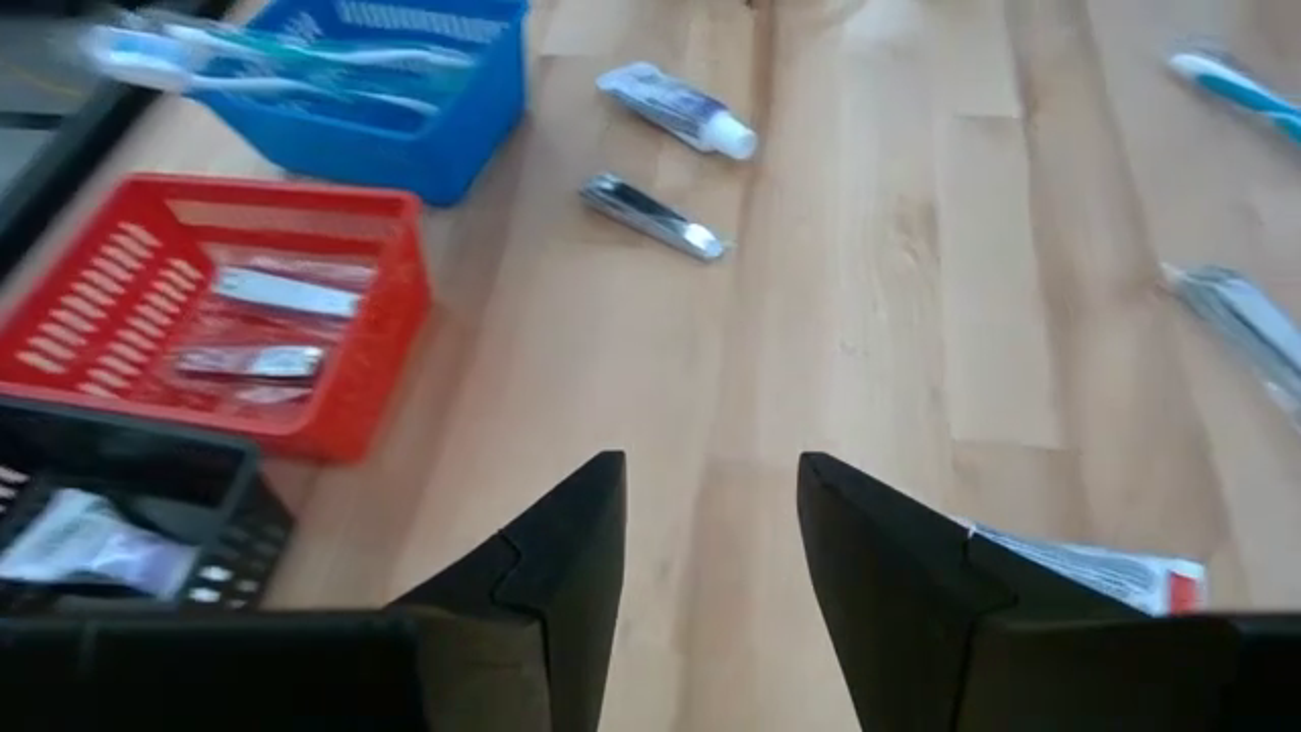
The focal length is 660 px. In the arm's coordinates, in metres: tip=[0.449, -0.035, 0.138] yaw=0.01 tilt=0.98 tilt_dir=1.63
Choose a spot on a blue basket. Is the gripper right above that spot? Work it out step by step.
Blue basket: pixel (389, 92)
Where the gripper would land: (722, 668)
Offset right in the picture ≈ -0.168 m
Offset up in the picture ≈ 0.293 m
Picture right, in the arm's axes = (cos(yaw), sin(yaw)) = (cos(0.01), sin(0.01)) = (1.000, 0.010)
Picture up, in the arm's axes = (-sin(yaw), cos(yaw)) = (-0.010, 1.000)
Move = offset right × picture right + offset up × picture up = -0.168 × (1.000, 0.010) + 0.293 × (-0.010, 1.000) = (-0.171, 0.291) m
New position = tip + move = (0.449, -0.035) + (-0.171, 0.291) = (0.278, 0.256) m
Length of the move = √((-0.171)² + 0.291²) = 0.338 m
Lined up (within 0.02 m)? 0.338 ≥ 0.02, so no
